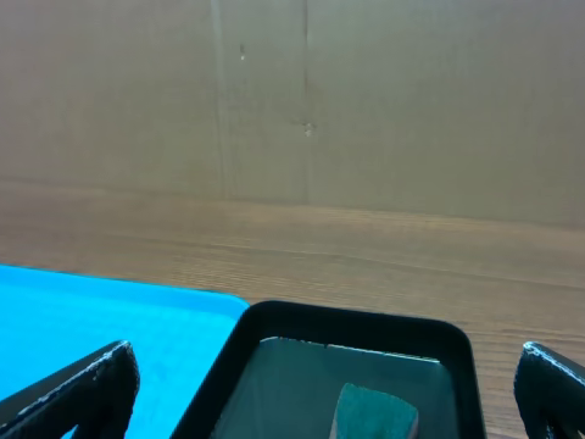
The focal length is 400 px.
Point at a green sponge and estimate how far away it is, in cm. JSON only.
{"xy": [374, 415], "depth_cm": 25.9}
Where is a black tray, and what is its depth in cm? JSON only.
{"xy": [301, 348], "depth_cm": 35.1}
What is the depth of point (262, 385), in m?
0.313
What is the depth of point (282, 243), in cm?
53.9
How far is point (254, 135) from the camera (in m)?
0.635
